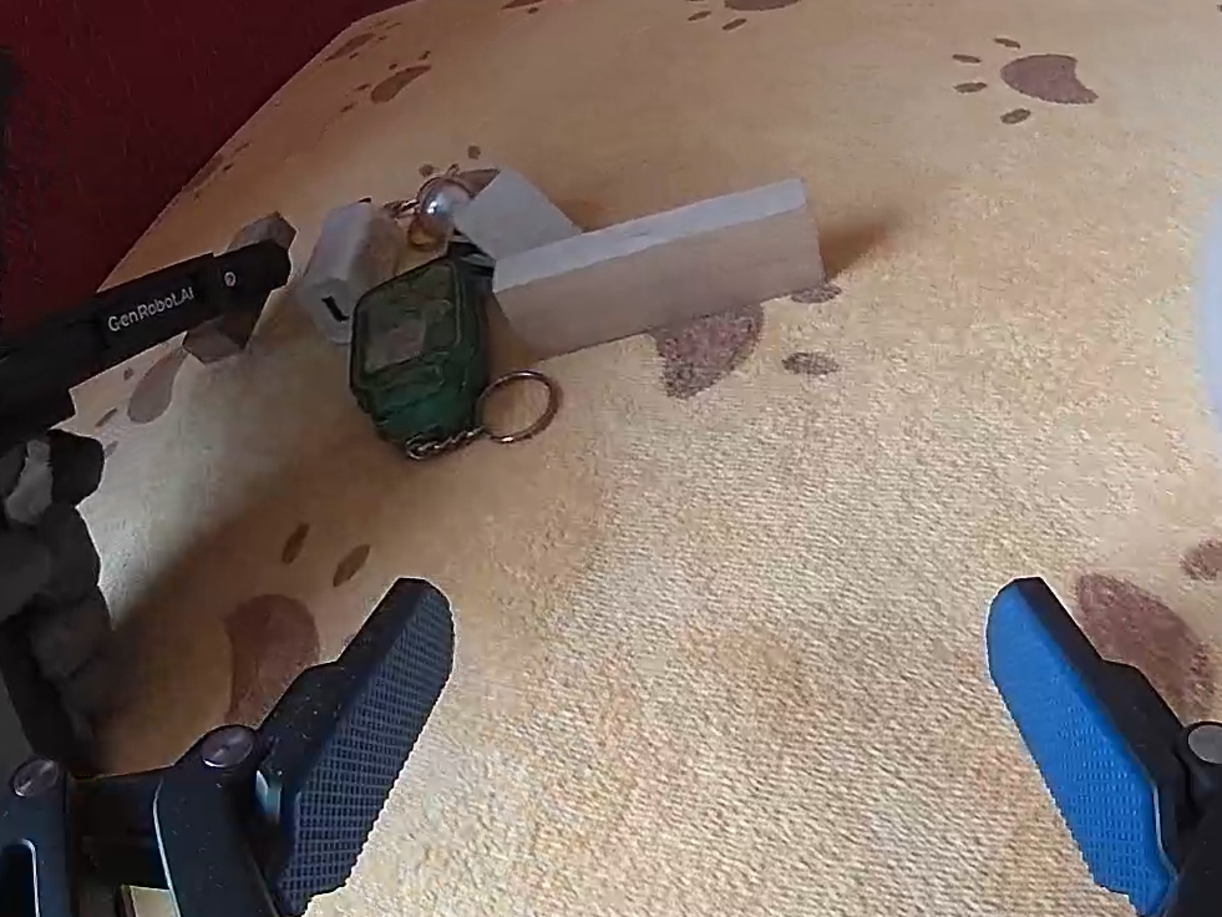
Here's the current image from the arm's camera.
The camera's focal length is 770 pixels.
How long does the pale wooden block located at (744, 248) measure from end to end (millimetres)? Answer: About 89 millimetres, I think.
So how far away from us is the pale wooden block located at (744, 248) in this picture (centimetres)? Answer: I'd say 20.7 centimetres.
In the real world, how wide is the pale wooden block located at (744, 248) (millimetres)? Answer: Probably around 32 millimetres.
